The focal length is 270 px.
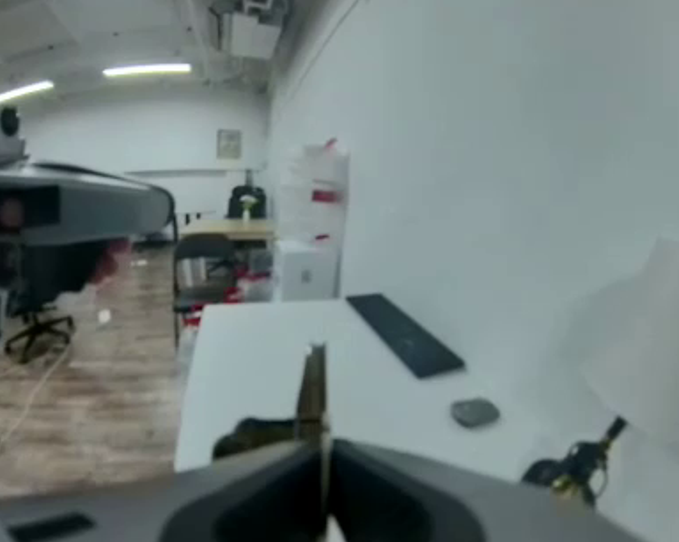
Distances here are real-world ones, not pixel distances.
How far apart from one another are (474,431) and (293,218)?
1.175 meters

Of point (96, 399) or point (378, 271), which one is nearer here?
point (378, 271)

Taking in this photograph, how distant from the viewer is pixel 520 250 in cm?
45.8

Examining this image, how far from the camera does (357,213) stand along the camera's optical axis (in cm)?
117.1

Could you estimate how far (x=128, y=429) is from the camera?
1046mm

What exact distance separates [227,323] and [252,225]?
2.276 m

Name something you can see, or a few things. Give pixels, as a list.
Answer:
- clip (314, 379)

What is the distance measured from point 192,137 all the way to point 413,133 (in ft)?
18.022

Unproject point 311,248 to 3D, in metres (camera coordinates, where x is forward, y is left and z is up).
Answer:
(1.313, 0.139, 0.111)

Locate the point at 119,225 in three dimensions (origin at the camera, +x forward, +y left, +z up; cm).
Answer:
(11.3, 11.1, 2.6)

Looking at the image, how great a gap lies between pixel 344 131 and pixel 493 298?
1.122 meters

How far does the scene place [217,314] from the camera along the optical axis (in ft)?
2.388

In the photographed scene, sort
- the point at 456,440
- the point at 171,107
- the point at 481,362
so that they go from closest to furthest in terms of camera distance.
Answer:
the point at 456,440, the point at 481,362, the point at 171,107

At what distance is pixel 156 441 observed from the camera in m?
1.021

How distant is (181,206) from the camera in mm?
4993

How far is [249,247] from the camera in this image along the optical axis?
4.084 m

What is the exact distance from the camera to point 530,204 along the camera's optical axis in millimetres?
435

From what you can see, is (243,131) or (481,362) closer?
(481,362)
